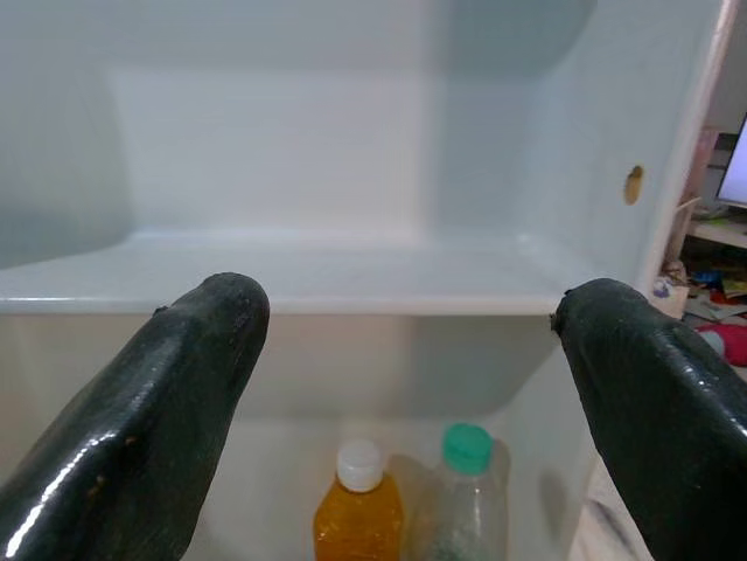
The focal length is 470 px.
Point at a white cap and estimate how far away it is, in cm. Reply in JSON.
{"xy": [358, 456], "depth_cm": 28.7}
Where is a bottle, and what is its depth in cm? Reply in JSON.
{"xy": [358, 517], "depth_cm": 28.1}
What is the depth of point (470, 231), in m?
0.25
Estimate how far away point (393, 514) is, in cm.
29.1
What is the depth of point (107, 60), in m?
0.20
